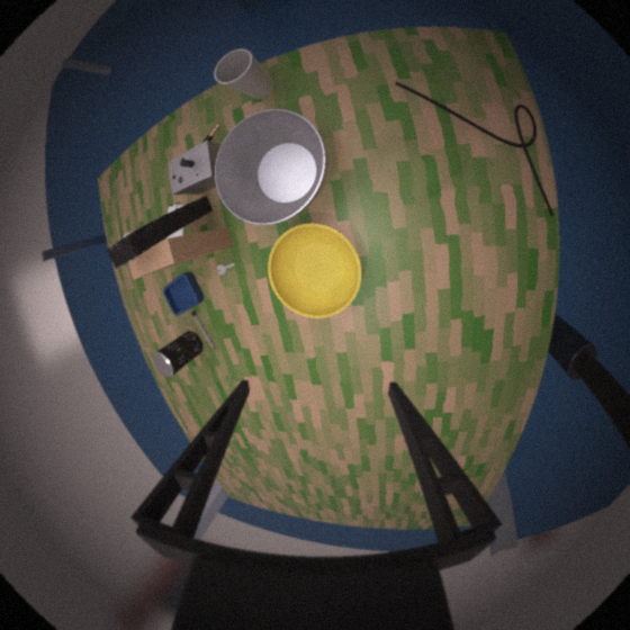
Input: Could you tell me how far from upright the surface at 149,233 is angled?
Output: 0°
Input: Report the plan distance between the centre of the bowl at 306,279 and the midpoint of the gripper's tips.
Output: 8.3 cm
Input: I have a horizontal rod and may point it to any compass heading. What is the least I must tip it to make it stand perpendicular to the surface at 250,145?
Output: 29°
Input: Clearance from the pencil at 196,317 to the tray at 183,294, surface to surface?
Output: 0.9 cm
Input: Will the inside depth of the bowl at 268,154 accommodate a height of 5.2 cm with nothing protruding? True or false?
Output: true
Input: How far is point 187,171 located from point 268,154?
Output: 14.5 cm
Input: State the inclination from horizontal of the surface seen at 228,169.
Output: 75°
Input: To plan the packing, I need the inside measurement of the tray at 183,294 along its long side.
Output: 9.2 cm
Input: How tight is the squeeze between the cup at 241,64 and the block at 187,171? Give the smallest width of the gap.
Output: 10.0 cm
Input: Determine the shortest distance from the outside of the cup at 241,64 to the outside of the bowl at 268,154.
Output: 6.8 cm
